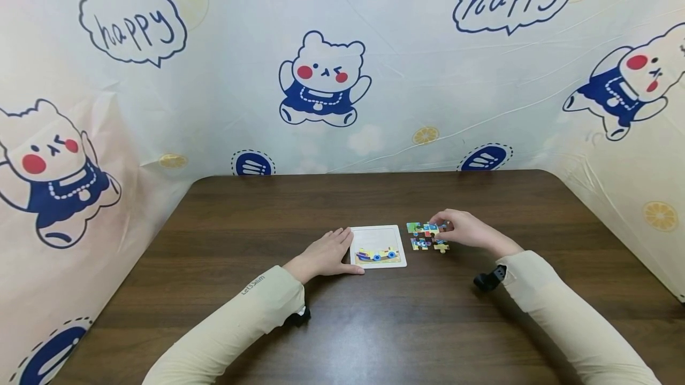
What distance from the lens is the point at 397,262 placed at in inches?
19.51

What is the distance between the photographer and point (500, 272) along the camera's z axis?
1.269 ft

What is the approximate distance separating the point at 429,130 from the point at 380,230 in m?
0.29

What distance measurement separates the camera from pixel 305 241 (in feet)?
1.76

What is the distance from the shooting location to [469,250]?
523mm

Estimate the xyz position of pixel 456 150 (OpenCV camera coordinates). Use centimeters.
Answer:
(27.5, -12.0, 65.9)

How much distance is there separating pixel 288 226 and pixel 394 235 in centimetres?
24.0

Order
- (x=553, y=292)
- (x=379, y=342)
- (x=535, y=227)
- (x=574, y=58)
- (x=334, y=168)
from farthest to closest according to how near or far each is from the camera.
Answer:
(x=334, y=168)
(x=535, y=227)
(x=574, y=58)
(x=379, y=342)
(x=553, y=292)

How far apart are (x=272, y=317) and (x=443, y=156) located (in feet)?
1.87

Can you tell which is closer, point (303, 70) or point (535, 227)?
point (303, 70)

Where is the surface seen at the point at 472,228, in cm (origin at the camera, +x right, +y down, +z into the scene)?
(20.6, 6.9, 43.1)

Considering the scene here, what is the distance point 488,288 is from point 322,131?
0.49 m

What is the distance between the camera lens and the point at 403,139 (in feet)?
2.07

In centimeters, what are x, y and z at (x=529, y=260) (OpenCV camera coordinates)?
(25.9, 11.1, 36.6)

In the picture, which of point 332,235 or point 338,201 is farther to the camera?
point 338,201

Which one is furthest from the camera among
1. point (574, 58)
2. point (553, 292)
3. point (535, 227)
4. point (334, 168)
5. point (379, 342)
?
point (334, 168)

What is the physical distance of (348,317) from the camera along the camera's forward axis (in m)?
0.42

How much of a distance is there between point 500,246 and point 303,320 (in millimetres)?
347

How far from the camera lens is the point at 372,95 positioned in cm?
53.9

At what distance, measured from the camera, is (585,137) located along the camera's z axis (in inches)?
23.28

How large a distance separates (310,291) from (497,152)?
0.60 metres

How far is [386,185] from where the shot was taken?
0.70 meters

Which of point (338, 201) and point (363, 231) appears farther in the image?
point (338, 201)
